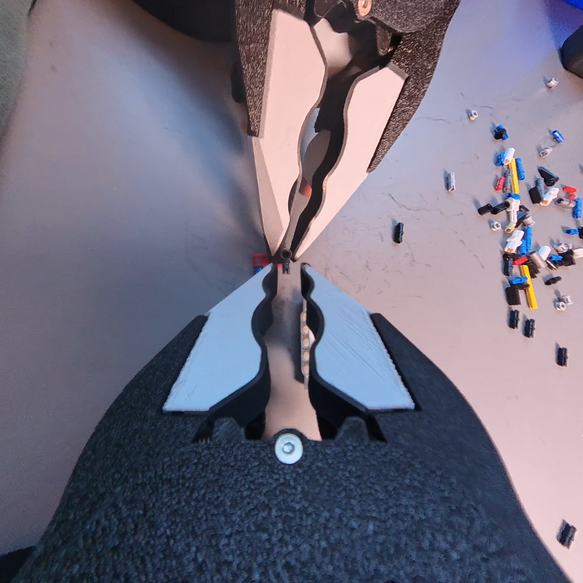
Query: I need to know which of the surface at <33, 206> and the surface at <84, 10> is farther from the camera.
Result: the surface at <84, 10>
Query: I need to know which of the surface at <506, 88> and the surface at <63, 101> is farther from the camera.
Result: the surface at <506, 88>
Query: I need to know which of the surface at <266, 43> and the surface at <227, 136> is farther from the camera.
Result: the surface at <227, 136>
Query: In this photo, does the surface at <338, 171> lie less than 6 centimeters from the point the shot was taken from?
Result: no
